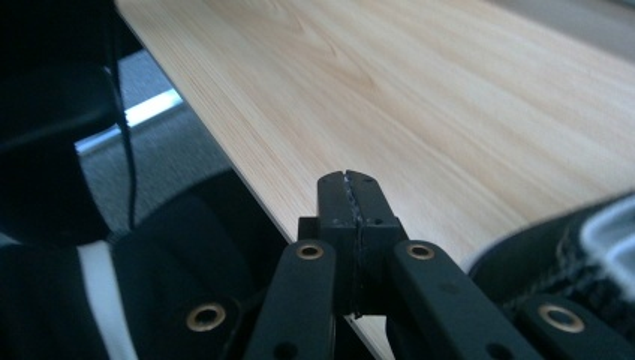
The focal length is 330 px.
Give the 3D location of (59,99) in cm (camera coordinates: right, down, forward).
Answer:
(-20.2, -6.3, 25.4)

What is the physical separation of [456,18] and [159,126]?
1.05m

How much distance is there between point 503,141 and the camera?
6.87 inches

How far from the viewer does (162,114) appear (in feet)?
3.65

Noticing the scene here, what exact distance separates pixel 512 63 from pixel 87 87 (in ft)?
1.04

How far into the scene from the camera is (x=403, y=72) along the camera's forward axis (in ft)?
0.69

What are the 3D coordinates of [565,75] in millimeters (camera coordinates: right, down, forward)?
(153, -64, 199)

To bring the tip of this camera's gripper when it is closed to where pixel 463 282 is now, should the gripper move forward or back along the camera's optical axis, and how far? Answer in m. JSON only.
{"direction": "back", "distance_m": 0.051}

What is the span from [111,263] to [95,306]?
3.2cm

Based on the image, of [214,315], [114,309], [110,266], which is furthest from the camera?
[110,266]

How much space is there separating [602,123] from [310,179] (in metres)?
0.16

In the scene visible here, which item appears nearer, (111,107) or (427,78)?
(427,78)

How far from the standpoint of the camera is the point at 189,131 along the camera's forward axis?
1055mm

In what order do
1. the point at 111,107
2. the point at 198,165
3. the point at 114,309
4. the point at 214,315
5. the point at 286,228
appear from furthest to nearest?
the point at 198,165 → the point at 111,107 → the point at 114,309 → the point at 286,228 → the point at 214,315

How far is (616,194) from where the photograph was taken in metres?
0.15

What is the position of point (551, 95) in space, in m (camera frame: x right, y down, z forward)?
(0.139, -0.050, 0.191)

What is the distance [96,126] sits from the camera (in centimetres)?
25.5

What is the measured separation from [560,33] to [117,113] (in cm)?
33.5

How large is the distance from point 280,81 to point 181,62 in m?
0.08

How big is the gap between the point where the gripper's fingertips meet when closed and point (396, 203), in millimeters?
56

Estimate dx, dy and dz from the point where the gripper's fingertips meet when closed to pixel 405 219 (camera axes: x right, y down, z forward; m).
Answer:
(0.033, 0.012, 0.042)

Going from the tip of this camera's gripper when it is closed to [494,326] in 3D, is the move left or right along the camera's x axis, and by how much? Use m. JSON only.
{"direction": "right", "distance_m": 0.019}

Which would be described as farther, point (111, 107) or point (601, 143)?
point (111, 107)

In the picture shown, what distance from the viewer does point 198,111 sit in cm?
20.8

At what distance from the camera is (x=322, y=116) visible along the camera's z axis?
19.6 centimetres

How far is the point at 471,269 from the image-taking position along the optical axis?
0.442ft

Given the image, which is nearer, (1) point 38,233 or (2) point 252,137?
(2) point 252,137
